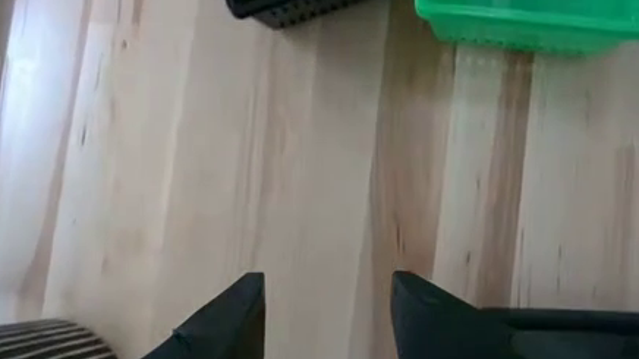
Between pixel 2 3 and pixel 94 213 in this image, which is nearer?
pixel 94 213

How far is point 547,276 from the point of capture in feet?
0.888

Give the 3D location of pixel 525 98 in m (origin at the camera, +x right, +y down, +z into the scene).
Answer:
(0.120, -0.047, 0.288)

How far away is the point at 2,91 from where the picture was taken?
0.350 meters

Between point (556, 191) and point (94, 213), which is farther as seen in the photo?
point (94, 213)

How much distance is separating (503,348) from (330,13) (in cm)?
27.9

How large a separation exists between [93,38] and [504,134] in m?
0.289

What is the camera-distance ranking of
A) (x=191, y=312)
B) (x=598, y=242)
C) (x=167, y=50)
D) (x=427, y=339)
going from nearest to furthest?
(x=427, y=339), (x=598, y=242), (x=191, y=312), (x=167, y=50)

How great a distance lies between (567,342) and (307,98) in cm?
20.8

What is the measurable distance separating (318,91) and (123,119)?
0.139m

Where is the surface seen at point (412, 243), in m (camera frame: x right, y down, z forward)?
(0.055, 0.039, 0.285)

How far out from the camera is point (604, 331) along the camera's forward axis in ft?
0.849

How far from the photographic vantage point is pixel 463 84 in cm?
29.5

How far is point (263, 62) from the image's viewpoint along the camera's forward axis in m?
0.319

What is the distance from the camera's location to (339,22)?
0.314 m

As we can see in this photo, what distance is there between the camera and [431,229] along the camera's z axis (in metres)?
0.285

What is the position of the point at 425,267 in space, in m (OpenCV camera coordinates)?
(0.062, 0.052, 0.282)

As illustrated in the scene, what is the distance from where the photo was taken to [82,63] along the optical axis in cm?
34.1

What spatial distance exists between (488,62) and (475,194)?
8.0cm

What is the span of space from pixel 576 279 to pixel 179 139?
257 millimetres

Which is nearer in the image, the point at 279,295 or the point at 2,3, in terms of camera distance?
the point at 279,295

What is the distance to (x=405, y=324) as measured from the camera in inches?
3.76

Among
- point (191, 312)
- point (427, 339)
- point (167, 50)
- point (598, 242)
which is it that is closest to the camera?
point (427, 339)
